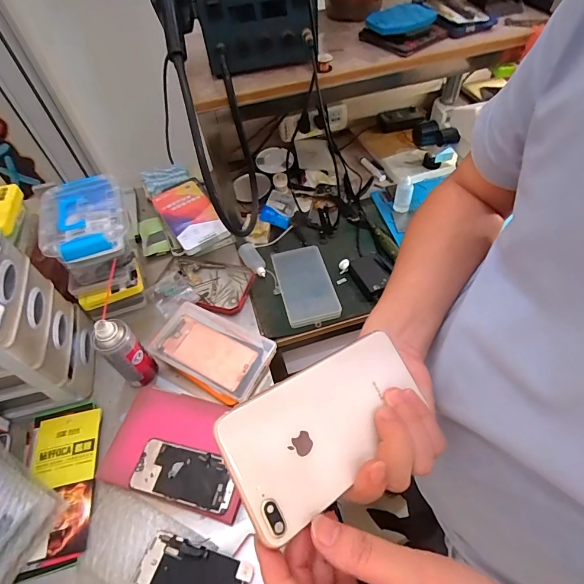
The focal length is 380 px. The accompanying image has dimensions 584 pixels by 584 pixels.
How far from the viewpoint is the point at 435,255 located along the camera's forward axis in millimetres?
364

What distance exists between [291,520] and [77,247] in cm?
51.0

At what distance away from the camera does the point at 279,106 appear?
0.669m

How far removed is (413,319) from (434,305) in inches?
1.19

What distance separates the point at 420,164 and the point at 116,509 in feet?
2.963

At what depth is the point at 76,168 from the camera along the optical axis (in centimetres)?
152.0

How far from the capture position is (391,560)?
0.633ft

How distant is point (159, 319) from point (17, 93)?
1146mm

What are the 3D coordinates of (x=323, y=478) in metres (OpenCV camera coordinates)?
(0.019, 0.114, 0.230)

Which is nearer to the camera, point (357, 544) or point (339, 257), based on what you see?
point (357, 544)

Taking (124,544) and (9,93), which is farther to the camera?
(9,93)

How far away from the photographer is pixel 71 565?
1.540ft

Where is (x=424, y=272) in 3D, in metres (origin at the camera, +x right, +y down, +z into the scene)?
(0.126, -0.018, 0.359)

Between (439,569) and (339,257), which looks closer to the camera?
(439,569)

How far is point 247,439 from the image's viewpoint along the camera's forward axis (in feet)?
0.716

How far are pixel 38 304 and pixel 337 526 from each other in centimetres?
51.8

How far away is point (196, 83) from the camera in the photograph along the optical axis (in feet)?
2.117

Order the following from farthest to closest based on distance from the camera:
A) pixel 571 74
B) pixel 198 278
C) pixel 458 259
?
pixel 198 278, pixel 458 259, pixel 571 74

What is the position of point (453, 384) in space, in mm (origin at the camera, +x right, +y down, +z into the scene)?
(127, 73, 296)

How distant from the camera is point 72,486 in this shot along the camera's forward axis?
521 millimetres

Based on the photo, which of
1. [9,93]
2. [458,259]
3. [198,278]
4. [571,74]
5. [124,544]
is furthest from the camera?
[9,93]

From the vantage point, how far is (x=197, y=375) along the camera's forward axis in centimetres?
58.5

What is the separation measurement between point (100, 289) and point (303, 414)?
52.7 cm
